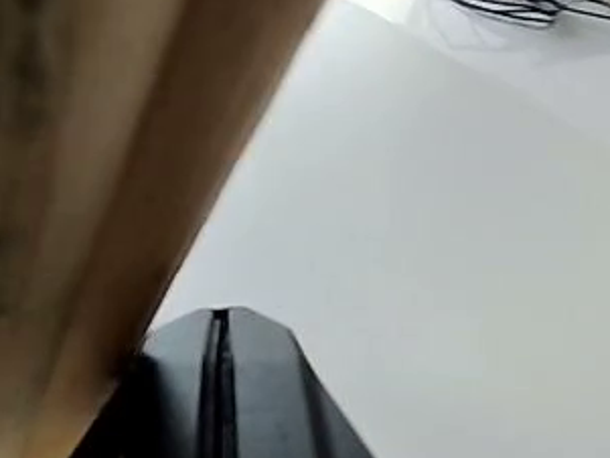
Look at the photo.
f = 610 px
Order the spot at pixel (x=13, y=323) and the spot at pixel (x=584, y=35) by distance to the camera: which is closest? The spot at pixel (x=13, y=323)
Tell me how far it is between the spot at pixel (x=169, y=331) and the spot at pixel (x=13, y=323). Round it. Don't use digits. Three centimetres
Any idea how far the spot at pixel (x=408, y=5) is from the spot at pixel (x=452, y=304)? Round it. Don't use digits. Thirty-five centimetres
Which object lies further away from the lens, the spot at pixel (x=169, y=331) or the spot at pixel (x=21, y=142)? The spot at pixel (x=169, y=331)
what is distance of the spot at pixel (x=102, y=144) to the camera
Round it. Don't use digits. Six centimetres
Does the spot at pixel (x=408, y=5) or the spot at pixel (x=452, y=304) sit farther from the camera? The spot at pixel (x=408, y=5)
Q: distance between the spot at pixel (x=584, y=35) and the spot at pixel (x=102, y=144)? Round it. Don't use digits. Fifty-eight centimetres
